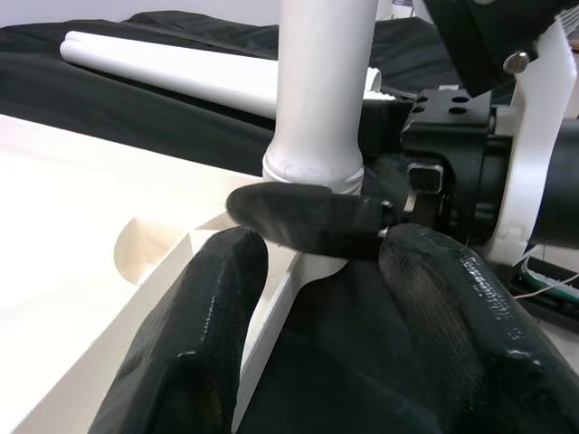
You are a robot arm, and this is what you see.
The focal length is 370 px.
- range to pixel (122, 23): 50 cm
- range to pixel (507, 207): 11 cm
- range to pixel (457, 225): 13 cm
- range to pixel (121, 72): 35 cm
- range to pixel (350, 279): 19 cm
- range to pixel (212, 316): 6 cm
